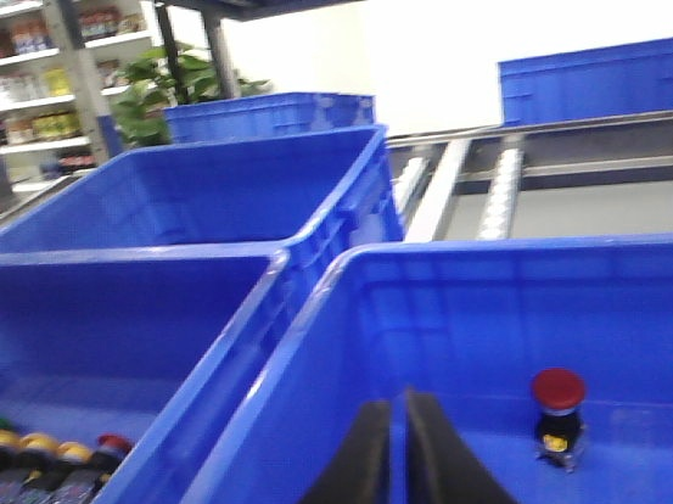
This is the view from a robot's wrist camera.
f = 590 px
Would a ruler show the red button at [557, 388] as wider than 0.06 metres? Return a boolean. false
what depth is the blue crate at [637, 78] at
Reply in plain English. Estimated at 1.27 metres.
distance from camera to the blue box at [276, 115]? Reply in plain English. That's 1.53 metres.
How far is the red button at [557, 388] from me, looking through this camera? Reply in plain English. Its depth is about 0.43 metres.
